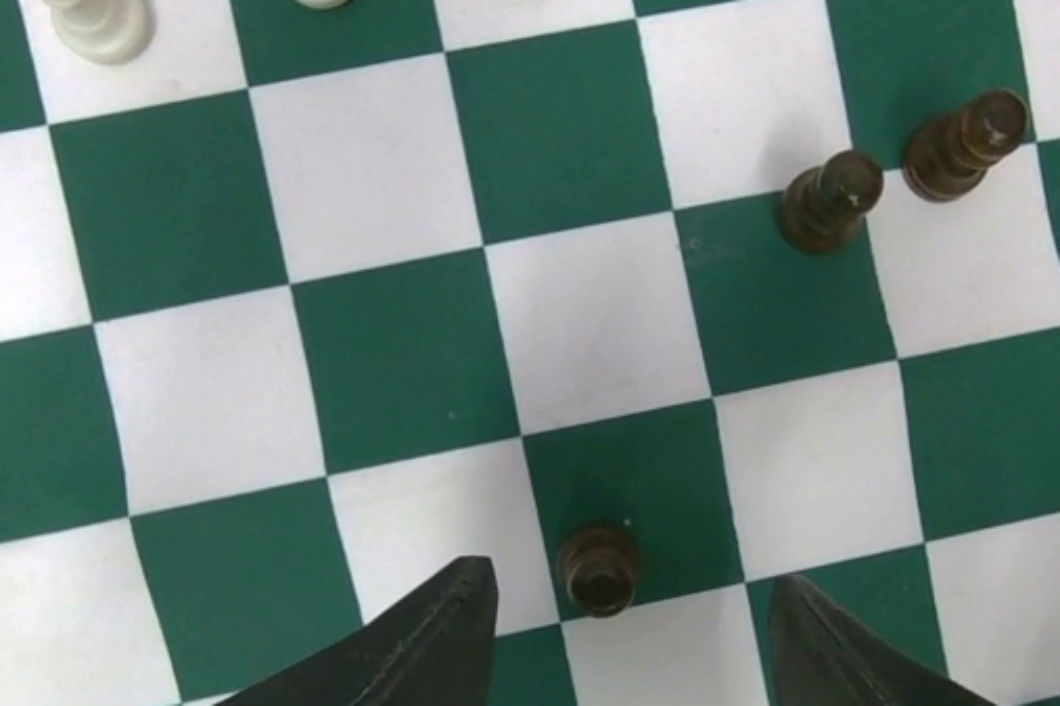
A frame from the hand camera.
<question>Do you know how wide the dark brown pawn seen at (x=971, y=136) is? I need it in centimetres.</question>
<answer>I'd put it at 1.3 centimetres.</answer>
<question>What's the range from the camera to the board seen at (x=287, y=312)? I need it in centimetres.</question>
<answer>It's roughly 16.9 centimetres from the lens.</answer>
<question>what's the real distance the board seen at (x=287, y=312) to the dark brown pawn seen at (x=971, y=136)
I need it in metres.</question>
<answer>Close to 0.127 metres.</answer>
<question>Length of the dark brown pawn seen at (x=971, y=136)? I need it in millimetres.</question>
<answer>That's around 26 millimetres.</answer>
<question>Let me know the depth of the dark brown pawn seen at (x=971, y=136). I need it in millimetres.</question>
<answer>153 millimetres.</answer>
